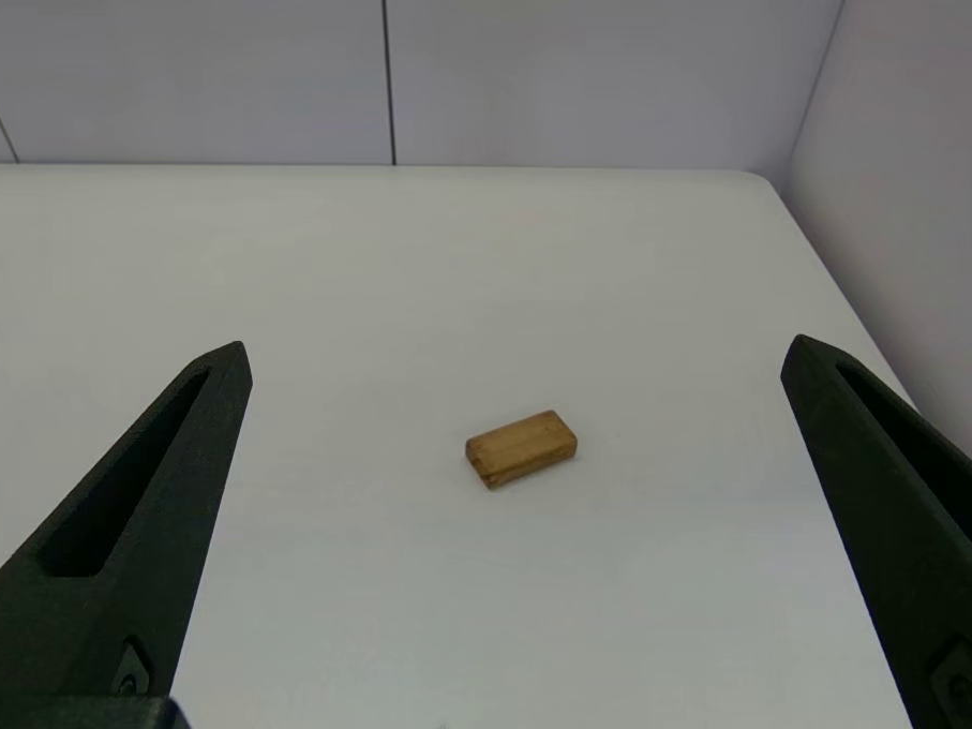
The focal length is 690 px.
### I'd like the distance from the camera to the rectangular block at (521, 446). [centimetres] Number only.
40.2

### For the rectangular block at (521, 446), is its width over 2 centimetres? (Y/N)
Y

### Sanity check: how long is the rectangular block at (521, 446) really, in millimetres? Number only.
63

